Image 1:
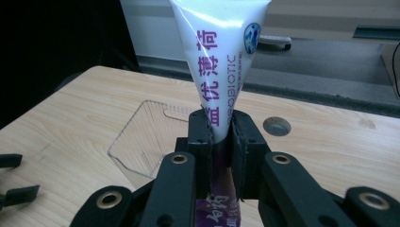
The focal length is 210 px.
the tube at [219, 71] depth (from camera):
7.9 centimetres.
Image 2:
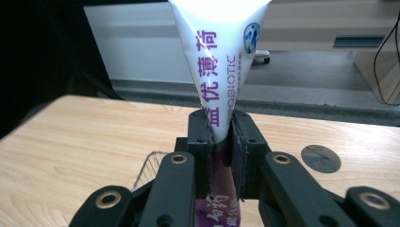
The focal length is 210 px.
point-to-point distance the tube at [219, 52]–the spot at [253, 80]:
154.0 centimetres.
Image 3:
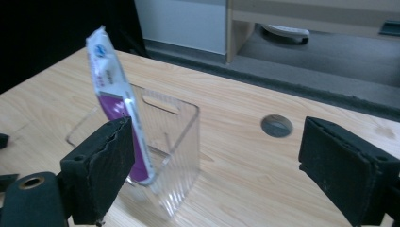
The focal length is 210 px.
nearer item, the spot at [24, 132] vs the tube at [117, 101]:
The tube at [117, 101].
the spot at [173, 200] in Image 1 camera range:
5.2 centimetres.
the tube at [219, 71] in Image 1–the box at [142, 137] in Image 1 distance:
23.6 centimetres.
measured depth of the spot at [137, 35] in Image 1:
158.1 centimetres.
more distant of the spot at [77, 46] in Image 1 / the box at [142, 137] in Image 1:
The spot at [77, 46] in Image 1.
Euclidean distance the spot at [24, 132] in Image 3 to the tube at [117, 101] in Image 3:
26.2 centimetres.
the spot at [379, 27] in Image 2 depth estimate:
100.7 centimetres.
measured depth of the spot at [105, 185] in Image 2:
28.7 centimetres.
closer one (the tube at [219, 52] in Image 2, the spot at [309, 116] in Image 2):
The tube at [219, 52] in Image 2.
